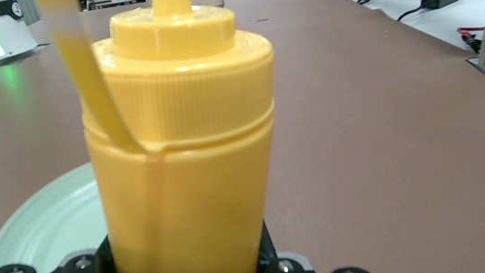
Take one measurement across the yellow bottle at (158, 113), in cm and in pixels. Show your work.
Real span: about 4.4 cm
Edges: (84, 113), (272, 113)
Apparent span = 272 - 84 = 188 px
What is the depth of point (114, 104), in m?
0.073
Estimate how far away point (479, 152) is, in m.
0.339
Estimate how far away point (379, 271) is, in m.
0.241
